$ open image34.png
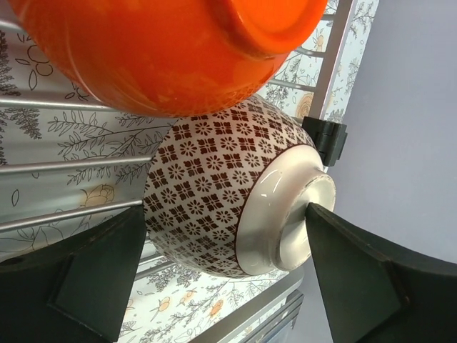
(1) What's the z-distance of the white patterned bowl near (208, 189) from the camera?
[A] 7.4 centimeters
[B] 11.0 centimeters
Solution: [B] 11.0 centimeters
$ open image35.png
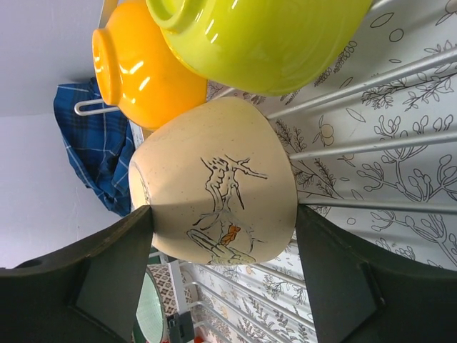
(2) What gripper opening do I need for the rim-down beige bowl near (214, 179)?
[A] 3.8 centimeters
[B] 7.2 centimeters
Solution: [B] 7.2 centimeters
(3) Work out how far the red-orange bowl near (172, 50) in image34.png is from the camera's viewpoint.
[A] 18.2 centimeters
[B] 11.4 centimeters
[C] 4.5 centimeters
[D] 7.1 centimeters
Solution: [D] 7.1 centimeters
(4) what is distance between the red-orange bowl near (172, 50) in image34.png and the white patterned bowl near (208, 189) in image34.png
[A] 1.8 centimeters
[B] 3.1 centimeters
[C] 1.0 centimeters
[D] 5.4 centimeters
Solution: [D] 5.4 centimeters
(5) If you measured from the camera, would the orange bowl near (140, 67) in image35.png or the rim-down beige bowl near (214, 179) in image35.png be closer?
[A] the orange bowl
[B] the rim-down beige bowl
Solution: [B] the rim-down beige bowl
